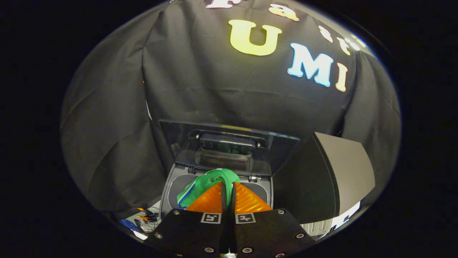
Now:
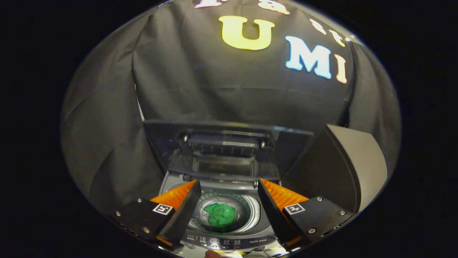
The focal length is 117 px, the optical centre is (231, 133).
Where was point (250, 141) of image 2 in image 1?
[248, 141]
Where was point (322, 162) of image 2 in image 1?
[309, 163]
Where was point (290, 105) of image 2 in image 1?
[287, 110]
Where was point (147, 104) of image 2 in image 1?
[154, 100]
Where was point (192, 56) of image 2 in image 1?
[201, 57]
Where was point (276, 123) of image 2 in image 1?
[272, 126]
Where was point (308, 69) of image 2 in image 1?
[308, 77]
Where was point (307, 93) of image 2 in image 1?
[305, 99]
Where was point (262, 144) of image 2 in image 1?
[258, 144]
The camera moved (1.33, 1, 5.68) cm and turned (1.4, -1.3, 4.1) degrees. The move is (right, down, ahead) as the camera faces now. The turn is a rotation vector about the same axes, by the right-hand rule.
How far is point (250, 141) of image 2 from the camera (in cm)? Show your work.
Match in image 1: (248, 141)
Lens distortion: small
Without the rotation = (248, 141) rotated by (-1.4, 1.3, -4.1) degrees = (251, 143)
Shift in y = 143 - 141 = 2 px, too small to triangulate
Estimated depth ~ 23.7 cm
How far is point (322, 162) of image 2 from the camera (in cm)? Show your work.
Match in image 1: (309, 163)
Lens distortion: too large to triangulate
Estimated depth ~ 23.1 cm
